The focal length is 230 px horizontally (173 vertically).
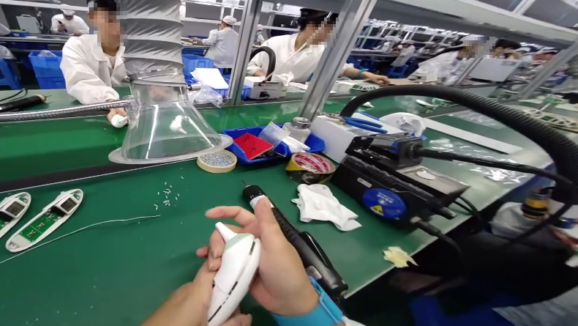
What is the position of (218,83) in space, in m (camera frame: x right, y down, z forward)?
(-0.276, -0.445, 0.894)

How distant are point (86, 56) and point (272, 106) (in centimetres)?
83.3

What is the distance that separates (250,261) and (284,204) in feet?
0.718

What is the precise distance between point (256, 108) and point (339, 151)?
0.503 meters

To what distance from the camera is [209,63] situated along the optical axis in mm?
2894

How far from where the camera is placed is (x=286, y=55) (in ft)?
4.370

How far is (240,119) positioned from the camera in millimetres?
1033

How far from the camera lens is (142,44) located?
0.663 feet

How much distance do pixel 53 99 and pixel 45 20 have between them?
11.915ft

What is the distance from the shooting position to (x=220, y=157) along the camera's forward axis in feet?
1.602

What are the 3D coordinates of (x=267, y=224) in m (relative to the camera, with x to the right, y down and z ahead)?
(-0.022, 0.074, 0.233)

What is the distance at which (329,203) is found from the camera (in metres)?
0.461

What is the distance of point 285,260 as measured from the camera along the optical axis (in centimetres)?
22.4

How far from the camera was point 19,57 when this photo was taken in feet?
8.197

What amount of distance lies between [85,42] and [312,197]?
1.084m

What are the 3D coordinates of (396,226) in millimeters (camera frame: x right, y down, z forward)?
(164, 135, 503)

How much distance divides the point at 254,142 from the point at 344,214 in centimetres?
23.2

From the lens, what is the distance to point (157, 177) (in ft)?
1.285
